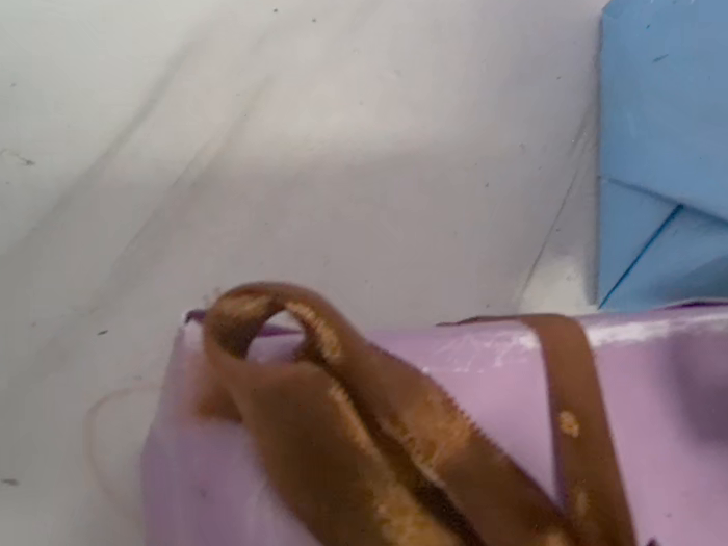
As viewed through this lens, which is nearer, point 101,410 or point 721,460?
point 721,460

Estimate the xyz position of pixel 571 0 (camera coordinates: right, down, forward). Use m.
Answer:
(0.091, -0.111, 0.287)

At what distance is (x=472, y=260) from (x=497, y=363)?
0.10 metres

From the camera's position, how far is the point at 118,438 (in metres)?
0.18

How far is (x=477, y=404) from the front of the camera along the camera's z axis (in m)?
0.13

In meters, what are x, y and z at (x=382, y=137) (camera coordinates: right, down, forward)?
(0.007, -0.042, 0.229)

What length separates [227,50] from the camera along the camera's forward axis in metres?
0.21

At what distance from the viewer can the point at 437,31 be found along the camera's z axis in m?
0.25

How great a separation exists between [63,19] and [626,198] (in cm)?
18.5

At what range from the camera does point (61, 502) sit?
170 mm

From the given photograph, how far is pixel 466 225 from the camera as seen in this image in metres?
0.23

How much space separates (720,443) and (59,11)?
194 millimetres

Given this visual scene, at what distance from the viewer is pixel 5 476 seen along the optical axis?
6.56 inches

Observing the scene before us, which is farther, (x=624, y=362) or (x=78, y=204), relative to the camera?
(x=78, y=204)

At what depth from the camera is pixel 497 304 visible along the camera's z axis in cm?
23.3

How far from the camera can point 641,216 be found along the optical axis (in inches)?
9.21

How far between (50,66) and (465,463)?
0.479 feet

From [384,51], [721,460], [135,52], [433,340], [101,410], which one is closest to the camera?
[433,340]

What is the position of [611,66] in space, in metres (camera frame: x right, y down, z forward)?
(0.101, -0.079, 0.270)

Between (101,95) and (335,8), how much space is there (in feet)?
0.27

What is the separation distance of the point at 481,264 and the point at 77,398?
0.405 feet

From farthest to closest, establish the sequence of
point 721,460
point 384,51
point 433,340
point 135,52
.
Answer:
point 384,51, point 135,52, point 721,460, point 433,340

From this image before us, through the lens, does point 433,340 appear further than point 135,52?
No
